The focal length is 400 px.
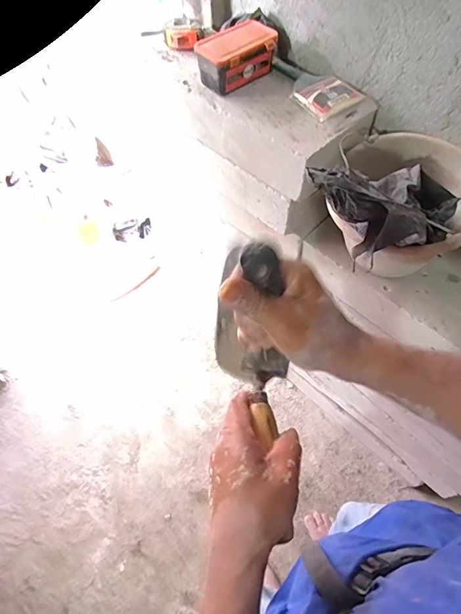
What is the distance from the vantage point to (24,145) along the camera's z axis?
202.5 cm

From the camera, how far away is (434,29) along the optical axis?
1.935 ft

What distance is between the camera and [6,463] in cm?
129.4

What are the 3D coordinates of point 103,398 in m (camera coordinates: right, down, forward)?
(-0.446, 0.321, 1.394)

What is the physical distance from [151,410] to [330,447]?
603 millimetres

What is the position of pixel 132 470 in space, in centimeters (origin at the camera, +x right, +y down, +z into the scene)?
(-31.2, 52.0, 126.1)

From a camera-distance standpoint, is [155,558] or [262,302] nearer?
[262,302]

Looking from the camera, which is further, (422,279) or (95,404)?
(95,404)

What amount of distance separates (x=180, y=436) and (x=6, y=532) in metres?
0.57

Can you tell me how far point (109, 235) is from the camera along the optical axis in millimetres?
1646

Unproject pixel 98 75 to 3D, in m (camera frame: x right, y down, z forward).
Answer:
(-0.645, -1.129, 1.937)

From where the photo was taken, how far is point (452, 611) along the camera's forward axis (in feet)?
0.82

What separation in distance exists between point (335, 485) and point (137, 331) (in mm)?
860

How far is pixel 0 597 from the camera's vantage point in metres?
1.11

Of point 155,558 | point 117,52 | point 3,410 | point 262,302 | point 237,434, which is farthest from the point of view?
point 117,52

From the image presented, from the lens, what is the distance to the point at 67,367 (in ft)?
4.80

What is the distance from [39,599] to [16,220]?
4.365ft

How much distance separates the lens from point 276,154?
68.0cm

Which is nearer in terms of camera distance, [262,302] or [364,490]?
[262,302]

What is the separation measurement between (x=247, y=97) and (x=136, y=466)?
1098 millimetres

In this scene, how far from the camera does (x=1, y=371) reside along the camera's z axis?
1.44 meters

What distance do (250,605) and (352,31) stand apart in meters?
0.82

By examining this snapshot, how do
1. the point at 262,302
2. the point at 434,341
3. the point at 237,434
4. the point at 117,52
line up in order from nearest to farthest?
the point at 262,302 < the point at 237,434 < the point at 434,341 < the point at 117,52
